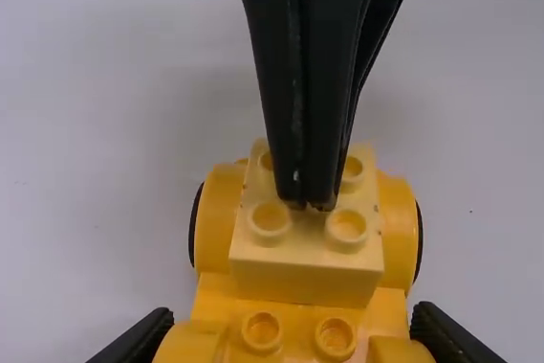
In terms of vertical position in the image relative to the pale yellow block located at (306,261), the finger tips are further down.
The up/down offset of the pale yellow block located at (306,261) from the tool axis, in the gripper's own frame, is 27 millimeters up.
